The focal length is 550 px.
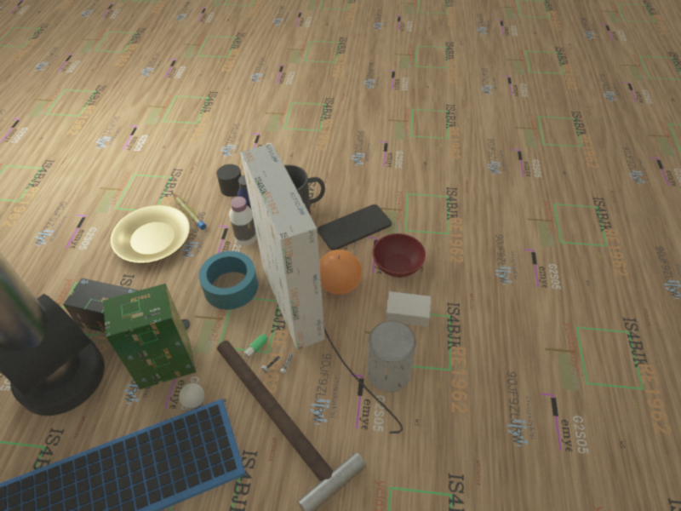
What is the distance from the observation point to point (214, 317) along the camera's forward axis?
102.2 centimetres

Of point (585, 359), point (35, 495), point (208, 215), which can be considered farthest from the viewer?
point (208, 215)

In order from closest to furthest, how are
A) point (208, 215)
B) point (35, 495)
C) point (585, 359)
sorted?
point (35, 495), point (585, 359), point (208, 215)

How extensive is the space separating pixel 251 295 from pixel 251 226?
150 millimetres

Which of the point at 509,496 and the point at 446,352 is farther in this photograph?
the point at 446,352

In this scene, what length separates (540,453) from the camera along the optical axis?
0.850 metres

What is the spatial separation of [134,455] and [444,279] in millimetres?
620

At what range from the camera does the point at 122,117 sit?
1425 mm

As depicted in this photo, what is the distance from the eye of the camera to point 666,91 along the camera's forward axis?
146.0 cm

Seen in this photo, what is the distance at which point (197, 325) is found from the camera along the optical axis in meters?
1.011

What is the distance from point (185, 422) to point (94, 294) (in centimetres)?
28.8

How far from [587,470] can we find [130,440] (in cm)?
70.0

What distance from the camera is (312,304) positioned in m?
0.892

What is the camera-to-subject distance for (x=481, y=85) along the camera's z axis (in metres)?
1.492

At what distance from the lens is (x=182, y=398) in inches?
34.76

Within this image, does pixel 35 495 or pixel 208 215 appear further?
pixel 208 215

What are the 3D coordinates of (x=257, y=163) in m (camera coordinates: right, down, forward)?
(-0.128, -0.141, 0.853)

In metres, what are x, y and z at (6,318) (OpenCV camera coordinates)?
(-0.461, 0.086, 0.760)

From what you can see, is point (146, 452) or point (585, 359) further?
point (585, 359)

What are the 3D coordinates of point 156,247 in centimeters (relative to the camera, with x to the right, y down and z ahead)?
(-37.8, -1.7, 113.0)

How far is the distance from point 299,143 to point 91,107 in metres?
0.579

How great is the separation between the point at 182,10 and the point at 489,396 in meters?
1.556

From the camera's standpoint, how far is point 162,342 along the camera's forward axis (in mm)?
856
